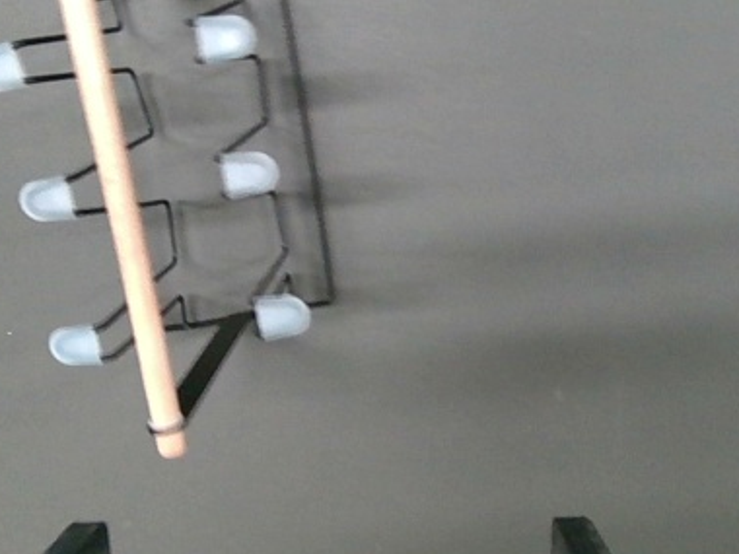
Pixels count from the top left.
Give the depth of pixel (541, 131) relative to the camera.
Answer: Pixel (541, 131) sits about 49.7 cm away.
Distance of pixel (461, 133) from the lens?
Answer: 50.0 cm.
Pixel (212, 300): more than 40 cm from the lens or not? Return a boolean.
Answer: true
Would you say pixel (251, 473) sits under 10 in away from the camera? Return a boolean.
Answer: false
